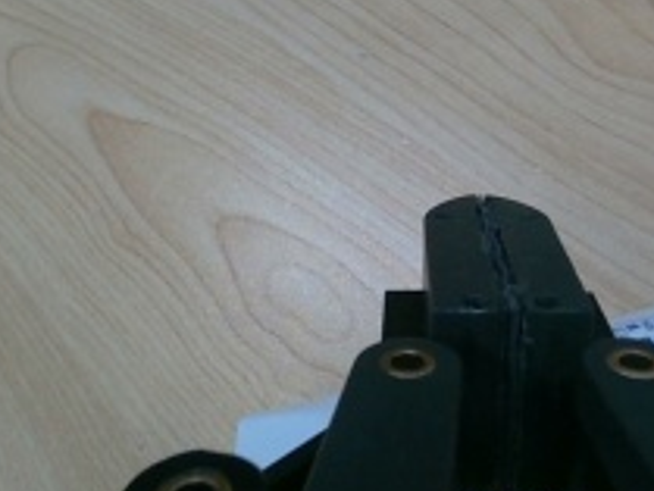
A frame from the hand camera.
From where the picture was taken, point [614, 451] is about 6.1cm away.
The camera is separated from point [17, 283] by 17.3cm.
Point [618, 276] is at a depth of 13.8cm.
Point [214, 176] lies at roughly 17.5cm from the camera.
